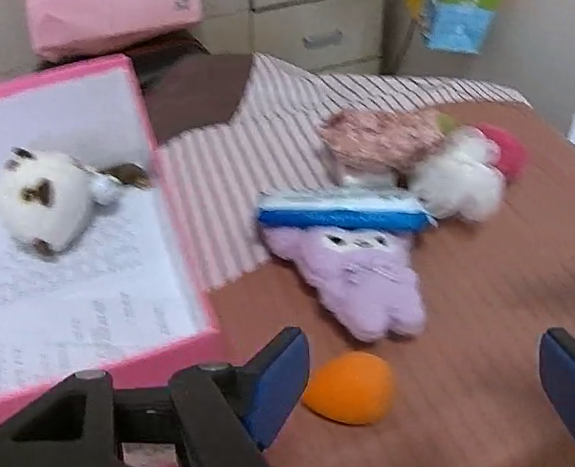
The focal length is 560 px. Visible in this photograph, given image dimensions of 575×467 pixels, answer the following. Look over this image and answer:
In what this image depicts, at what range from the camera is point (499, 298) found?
367 mm

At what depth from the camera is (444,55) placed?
1127mm

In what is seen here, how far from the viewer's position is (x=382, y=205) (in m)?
0.38

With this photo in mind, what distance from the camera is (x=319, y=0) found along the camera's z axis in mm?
1214

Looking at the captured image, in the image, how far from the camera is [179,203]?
1.498 ft

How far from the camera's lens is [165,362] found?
0.22 m

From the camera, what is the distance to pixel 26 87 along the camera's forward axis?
0.40m

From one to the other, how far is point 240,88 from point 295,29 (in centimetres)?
66.9

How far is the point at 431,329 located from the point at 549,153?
0.26m

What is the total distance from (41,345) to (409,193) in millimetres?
276

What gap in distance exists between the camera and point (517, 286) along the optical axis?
0.37m

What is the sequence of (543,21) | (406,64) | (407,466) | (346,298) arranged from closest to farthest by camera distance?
(407,466)
(346,298)
(543,21)
(406,64)

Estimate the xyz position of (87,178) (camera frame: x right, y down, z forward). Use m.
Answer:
(-0.150, -0.038, 0.398)

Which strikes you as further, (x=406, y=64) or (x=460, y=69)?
(x=406, y=64)

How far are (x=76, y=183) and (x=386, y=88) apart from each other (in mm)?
378

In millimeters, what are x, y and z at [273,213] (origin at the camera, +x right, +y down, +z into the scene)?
(-10, -13, 378)

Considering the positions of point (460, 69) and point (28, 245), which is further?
point (460, 69)
